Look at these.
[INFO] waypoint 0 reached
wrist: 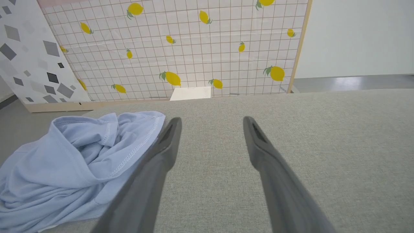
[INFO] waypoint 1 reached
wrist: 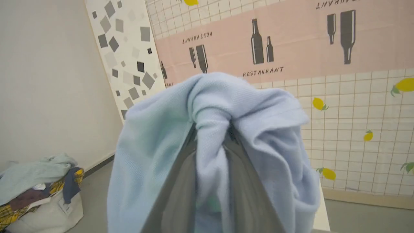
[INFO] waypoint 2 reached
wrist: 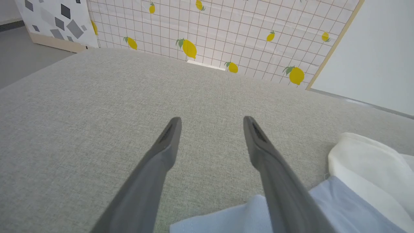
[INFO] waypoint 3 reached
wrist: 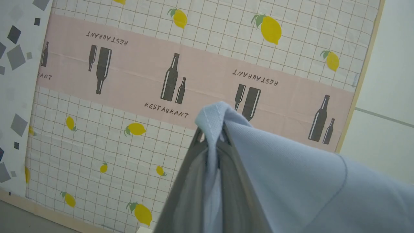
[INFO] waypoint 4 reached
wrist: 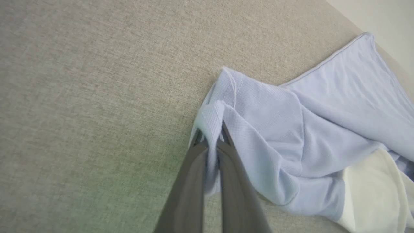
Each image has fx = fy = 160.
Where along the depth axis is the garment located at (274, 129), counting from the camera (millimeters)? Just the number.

140

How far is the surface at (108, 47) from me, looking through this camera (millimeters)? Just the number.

114

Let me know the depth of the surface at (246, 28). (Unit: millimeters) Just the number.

166

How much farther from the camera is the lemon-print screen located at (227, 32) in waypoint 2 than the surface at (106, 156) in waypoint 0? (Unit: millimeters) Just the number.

558

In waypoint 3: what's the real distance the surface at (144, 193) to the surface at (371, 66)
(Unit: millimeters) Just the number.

1114

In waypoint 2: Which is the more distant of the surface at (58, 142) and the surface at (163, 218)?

surface at (58, 142)

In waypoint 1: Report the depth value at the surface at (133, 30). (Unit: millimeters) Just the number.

912

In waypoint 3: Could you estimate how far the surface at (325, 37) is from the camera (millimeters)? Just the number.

597

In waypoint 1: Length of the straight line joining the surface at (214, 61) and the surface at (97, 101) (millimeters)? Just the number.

1275

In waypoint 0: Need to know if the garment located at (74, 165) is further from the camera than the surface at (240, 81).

No

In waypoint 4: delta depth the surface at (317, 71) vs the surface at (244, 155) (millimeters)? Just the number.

72

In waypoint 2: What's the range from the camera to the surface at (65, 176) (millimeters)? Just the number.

141

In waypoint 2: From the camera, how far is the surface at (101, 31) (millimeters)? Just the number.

900

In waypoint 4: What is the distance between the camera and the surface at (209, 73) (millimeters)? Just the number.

137

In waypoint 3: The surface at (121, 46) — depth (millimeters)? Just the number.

608

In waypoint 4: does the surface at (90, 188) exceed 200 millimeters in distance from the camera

No

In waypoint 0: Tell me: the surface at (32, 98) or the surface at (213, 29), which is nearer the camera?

surface at (213, 29)

